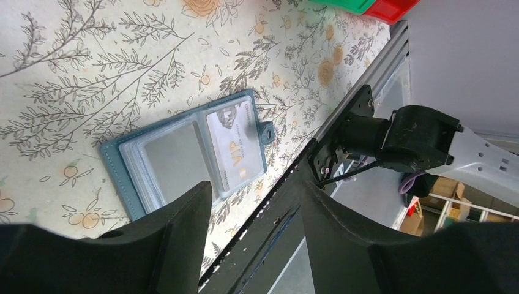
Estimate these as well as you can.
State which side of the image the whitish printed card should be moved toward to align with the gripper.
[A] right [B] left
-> A
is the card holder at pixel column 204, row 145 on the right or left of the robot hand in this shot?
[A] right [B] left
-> B
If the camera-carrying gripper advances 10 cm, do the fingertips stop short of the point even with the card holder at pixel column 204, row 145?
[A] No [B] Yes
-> A
